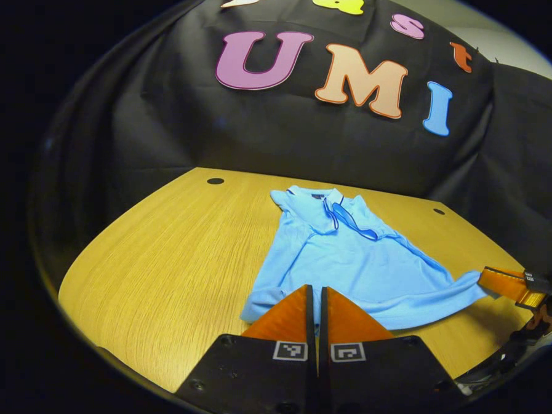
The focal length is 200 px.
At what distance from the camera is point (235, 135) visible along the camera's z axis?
2.087ft

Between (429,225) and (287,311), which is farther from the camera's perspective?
(429,225)

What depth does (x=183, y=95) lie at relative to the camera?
54.6 centimetres

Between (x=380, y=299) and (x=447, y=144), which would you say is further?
(x=447, y=144)

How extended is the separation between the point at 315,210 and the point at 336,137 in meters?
0.332

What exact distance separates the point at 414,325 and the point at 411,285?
105mm

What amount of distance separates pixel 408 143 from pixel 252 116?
0.581 m

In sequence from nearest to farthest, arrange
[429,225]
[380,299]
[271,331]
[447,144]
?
[271,331]
[380,299]
[429,225]
[447,144]

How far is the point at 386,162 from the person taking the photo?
0.635 m

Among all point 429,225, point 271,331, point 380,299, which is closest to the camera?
point 271,331

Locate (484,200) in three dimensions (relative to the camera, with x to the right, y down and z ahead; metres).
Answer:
(0.922, -0.044, 0.507)

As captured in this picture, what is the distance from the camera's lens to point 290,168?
2.258 feet

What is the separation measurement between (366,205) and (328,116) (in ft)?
1.156

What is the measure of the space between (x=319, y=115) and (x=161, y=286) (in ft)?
2.134

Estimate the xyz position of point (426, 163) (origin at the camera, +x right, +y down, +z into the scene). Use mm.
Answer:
(600, -210, 610)

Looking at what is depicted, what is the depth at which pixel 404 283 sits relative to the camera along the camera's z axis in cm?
23.0

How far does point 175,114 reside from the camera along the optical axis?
1.931 ft

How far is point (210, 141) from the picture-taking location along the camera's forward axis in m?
0.654

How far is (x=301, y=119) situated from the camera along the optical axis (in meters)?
0.586

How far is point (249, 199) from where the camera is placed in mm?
497

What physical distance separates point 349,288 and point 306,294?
0.143 metres

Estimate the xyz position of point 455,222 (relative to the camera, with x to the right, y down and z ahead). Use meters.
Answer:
(0.588, 0.057, 0.452)
